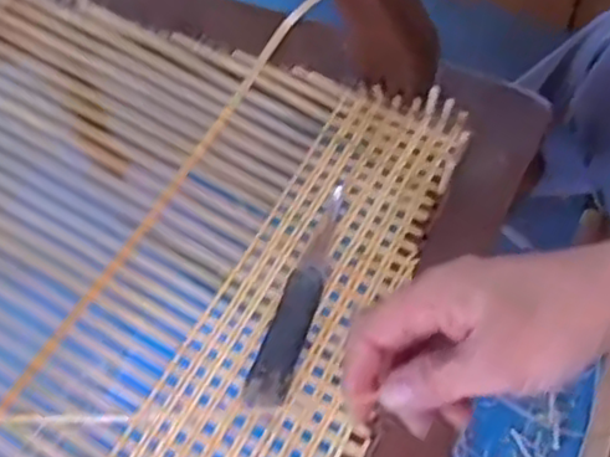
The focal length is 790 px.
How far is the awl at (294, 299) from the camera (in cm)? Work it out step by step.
Edge pixels: (342, 186), (253, 407)
Physical span ~ 16.0 cm
Span in the image = sqrt((342 - 253)**2 + (407 - 186)**2) = 238 px
Distance = focal length * physical span / span in the image = 790 * 16.0 / 238 = 53.1 cm
